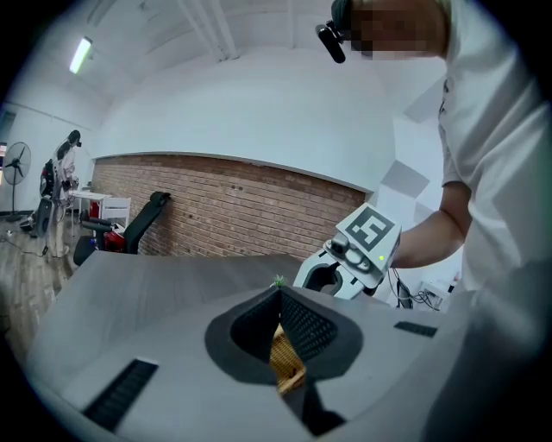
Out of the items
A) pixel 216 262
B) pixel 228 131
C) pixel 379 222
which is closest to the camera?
pixel 379 222

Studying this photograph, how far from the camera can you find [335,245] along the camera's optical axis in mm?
183

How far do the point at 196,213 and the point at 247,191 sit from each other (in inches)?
21.91

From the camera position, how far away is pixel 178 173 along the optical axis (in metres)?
1.141

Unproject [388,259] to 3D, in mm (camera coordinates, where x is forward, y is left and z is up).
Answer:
(128, -138, -46)

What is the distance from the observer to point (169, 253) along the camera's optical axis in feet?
3.961

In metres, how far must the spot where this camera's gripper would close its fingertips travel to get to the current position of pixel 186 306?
0.391

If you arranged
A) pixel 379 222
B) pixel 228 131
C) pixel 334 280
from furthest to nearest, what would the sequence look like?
pixel 228 131
pixel 334 280
pixel 379 222

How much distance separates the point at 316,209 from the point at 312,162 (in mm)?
372

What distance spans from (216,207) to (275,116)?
93.8 centimetres

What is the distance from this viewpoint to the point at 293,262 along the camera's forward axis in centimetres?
89.6

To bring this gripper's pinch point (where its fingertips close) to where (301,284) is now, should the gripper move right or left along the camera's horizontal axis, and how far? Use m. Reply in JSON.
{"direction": "right", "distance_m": 0.032}

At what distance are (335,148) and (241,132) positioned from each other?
29.59 inches

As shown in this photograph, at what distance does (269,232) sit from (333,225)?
1.771 ft

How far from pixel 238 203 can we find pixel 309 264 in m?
0.998

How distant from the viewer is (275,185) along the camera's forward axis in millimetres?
1062

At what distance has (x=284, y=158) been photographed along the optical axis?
90.5cm

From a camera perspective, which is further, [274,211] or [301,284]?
[274,211]

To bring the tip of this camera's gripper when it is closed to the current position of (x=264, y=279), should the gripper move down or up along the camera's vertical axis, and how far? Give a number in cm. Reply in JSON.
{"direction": "down", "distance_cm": 21.8}

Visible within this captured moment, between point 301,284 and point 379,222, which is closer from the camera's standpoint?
point 379,222

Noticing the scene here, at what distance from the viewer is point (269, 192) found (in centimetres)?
107.0

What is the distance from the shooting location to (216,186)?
1.108m

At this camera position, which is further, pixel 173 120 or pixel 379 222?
pixel 173 120

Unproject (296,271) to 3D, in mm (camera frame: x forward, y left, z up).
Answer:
(760, -121, -303)

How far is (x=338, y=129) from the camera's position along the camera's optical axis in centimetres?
85.2

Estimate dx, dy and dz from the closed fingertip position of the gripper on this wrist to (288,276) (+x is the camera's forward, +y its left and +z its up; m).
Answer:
(0.559, -0.057, -0.242)

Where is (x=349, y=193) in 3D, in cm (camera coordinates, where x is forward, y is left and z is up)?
(101.0, -62.2, 23.8)
